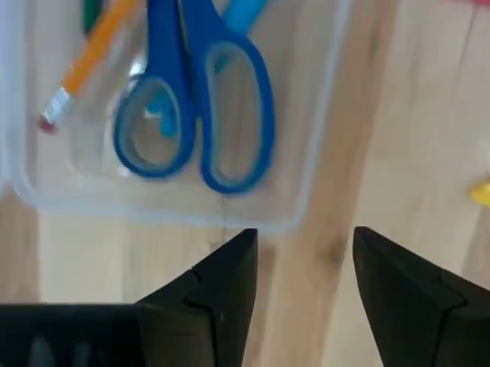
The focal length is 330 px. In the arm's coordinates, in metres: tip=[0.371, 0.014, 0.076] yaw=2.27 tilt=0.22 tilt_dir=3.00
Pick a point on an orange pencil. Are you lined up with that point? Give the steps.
Orange pencil: pixel (83, 61)
Where the gripper would land: (272, 191)
Error right in the image: about -0.083 m
Error up in the image: about 0.065 m
Image right, in the arm's axes = (cos(yaw), sin(yaw)) = (cos(2.27), sin(2.27)) = (-0.644, 0.765)
Image up, in the arm's axes = (-sin(yaw), cos(yaw)) = (-0.765, -0.644)
Move = error right * image right + error up * image up = -0.083 * (-0.644, 0.765) + 0.065 * (-0.765, -0.644) = (0.004, -0.105) m
New position = tip + move = (0.371, 0.014) + (0.004, -0.105) = (0.375, -0.091) m
Distance to move = sqrt(0.004^2 + (-0.105)^2) = 0.105 m
Lined up (within 0.02 m)? 0.105 >= 0.02, so no
